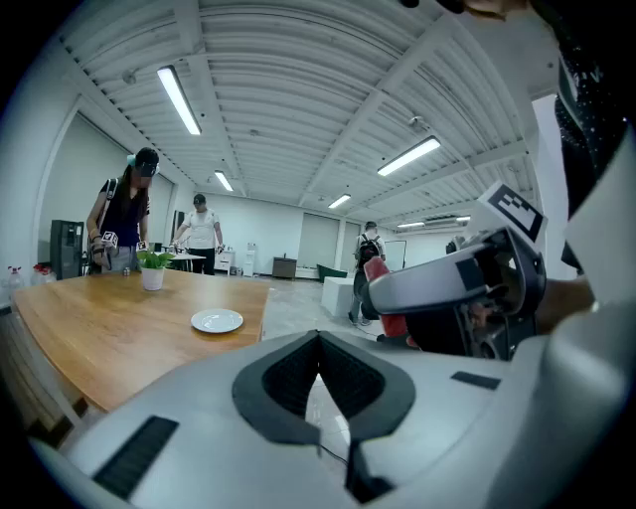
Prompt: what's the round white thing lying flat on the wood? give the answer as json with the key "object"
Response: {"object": "plate"}

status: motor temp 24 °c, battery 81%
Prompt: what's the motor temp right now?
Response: 24 °c

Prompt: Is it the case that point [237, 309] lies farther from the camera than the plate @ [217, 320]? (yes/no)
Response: yes

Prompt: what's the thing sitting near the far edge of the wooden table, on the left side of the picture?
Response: a potted green plant

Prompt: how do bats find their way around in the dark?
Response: many bats make high-pitched sounds and listen for the echoes.

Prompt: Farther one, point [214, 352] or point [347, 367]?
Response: point [214, 352]

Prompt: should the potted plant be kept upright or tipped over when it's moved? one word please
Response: upright

